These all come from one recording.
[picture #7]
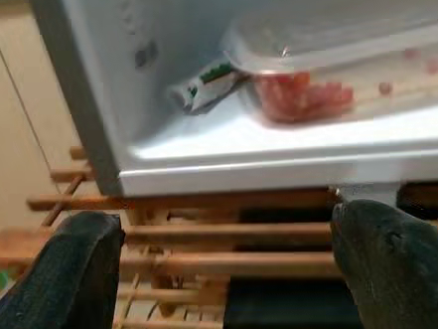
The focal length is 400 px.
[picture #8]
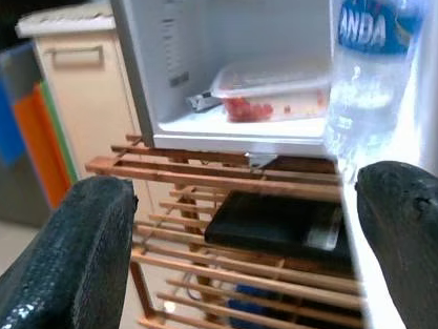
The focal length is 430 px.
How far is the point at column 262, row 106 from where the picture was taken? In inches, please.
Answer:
Around 25.6 in.
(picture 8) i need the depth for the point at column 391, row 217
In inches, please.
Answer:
3.4 in.
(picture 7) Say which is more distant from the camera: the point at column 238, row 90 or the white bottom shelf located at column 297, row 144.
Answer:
My answer is the point at column 238, row 90.
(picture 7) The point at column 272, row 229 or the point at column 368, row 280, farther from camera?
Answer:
That would be the point at column 272, row 229.
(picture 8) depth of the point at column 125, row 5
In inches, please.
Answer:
Depth: 24.1 in.
